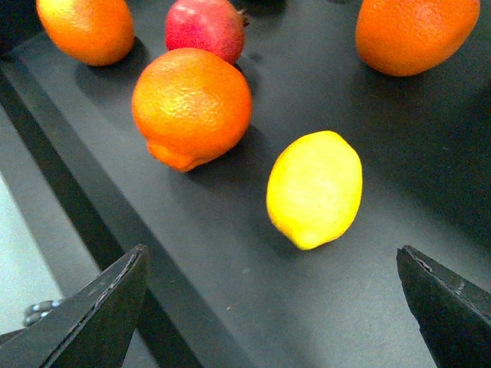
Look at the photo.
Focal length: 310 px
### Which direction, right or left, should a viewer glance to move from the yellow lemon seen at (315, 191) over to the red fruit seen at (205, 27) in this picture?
left

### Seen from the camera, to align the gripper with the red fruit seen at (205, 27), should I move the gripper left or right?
left

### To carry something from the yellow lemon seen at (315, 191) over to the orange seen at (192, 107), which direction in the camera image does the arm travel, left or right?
left

